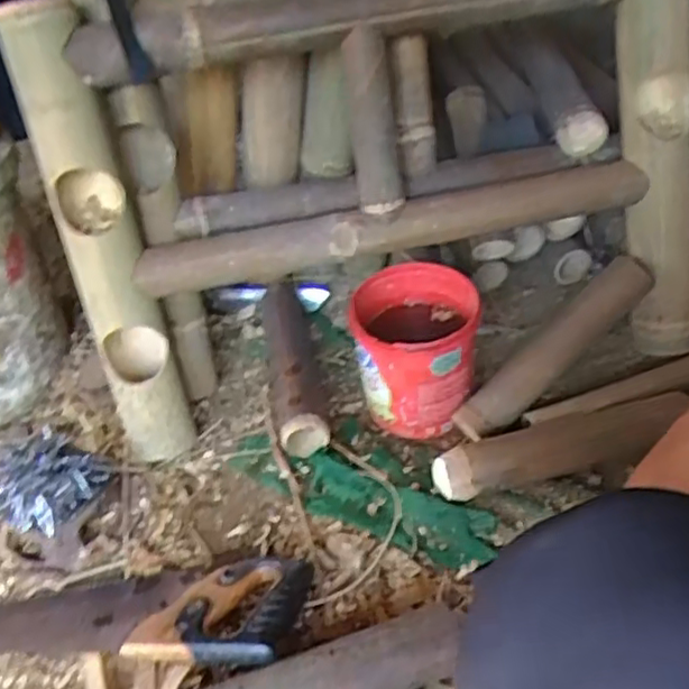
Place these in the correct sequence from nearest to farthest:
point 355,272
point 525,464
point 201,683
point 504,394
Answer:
point 201,683, point 525,464, point 504,394, point 355,272

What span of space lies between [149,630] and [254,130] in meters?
0.58

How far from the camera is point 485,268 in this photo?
0.99m

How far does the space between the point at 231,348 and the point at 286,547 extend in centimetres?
31.3

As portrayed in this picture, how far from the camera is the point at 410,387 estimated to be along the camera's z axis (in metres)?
0.79

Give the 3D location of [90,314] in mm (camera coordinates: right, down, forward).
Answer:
(-275, -32, 796)

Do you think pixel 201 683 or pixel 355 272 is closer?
pixel 201 683

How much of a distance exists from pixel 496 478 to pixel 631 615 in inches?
22.06

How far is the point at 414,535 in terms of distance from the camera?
74.6 cm

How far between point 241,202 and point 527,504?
1.473 feet

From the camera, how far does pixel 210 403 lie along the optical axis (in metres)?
0.91

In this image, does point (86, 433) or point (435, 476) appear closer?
point (435, 476)

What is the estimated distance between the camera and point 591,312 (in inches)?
32.87

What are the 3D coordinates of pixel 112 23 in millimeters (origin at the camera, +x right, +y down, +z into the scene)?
(-212, -294, 672)

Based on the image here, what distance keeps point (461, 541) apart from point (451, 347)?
0.20 meters

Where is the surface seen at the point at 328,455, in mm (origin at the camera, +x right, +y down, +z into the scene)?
(-18, 122, 811)

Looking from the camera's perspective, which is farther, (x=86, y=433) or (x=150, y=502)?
(x=86, y=433)

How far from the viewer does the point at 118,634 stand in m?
0.68

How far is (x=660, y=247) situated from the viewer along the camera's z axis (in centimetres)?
86.8

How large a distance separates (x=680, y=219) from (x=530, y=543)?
2.418 feet

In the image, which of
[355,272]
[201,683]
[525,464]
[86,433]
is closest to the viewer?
[201,683]

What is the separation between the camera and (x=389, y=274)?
0.85m

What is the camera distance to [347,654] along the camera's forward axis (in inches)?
24.19
